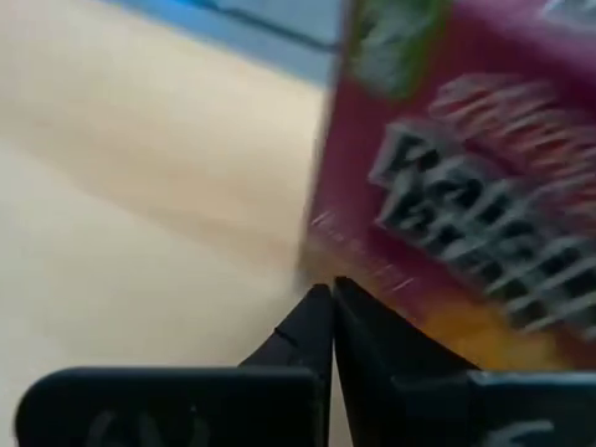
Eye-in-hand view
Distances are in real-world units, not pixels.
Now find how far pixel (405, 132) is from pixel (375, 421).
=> Roughly 6.8 centimetres in a straight line.
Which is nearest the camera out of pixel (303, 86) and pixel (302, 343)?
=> pixel (302, 343)
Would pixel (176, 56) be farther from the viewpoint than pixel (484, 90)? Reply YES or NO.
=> YES.
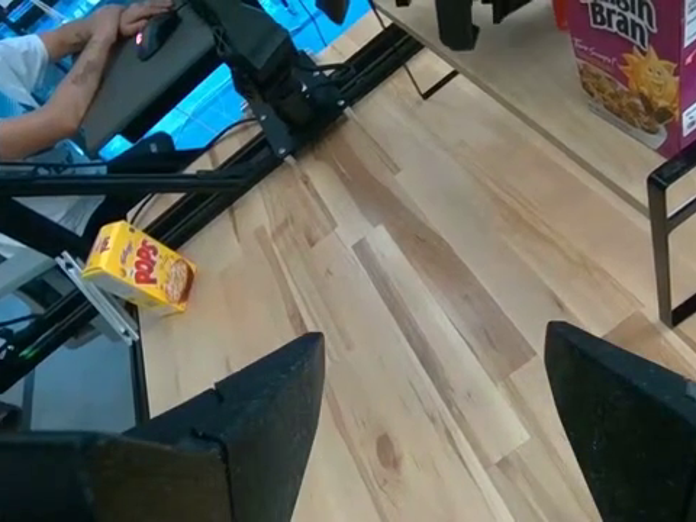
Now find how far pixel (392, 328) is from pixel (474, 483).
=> Roughly 16.1 centimetres in a straight line.
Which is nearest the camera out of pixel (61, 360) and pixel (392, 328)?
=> pixel (392, 328)
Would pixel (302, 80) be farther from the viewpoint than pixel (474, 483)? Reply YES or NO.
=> YES.
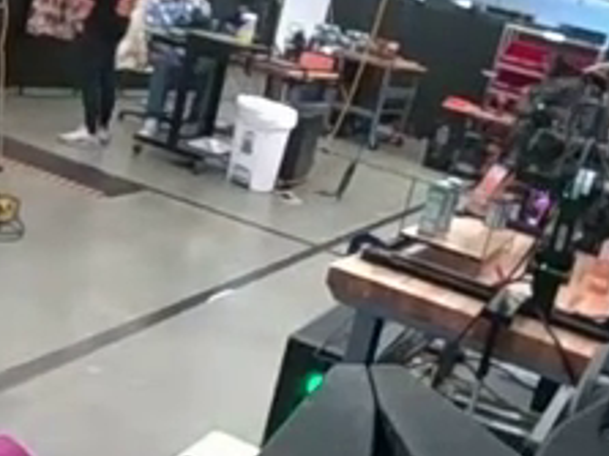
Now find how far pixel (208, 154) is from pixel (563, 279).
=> Roughly 421.2 centimetres in a straight line.
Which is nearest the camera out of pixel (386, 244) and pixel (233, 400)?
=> pixel (386, 244)
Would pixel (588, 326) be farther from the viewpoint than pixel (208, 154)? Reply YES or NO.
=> NO.
